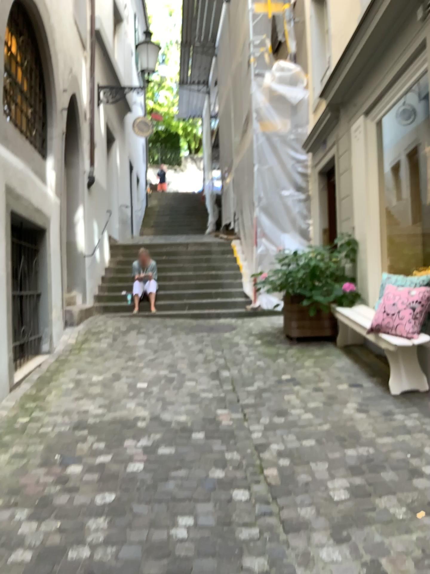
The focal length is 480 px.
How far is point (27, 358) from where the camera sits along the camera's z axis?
4.54 m

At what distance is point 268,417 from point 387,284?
1.49 meters

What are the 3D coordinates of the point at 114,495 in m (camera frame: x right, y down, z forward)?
(-0.51, 1.05, 2.40)

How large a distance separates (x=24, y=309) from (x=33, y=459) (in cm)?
208

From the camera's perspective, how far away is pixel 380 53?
4.28m

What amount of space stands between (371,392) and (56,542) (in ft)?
8.25

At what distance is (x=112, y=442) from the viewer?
303 centimetres

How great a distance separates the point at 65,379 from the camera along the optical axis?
440cm

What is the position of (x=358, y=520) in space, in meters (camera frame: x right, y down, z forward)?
(0.64, 1.05, 2.16)

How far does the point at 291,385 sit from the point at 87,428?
66.8 inches

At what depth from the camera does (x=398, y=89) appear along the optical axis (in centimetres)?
423

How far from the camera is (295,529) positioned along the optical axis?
213 cm

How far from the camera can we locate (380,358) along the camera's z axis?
14.4 feet

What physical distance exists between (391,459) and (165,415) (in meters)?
1.58

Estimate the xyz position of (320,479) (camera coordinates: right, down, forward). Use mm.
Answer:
(544, 1013, 2512)

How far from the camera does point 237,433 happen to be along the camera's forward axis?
317cm

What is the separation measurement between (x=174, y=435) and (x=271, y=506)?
98cm

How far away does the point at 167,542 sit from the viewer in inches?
80.2
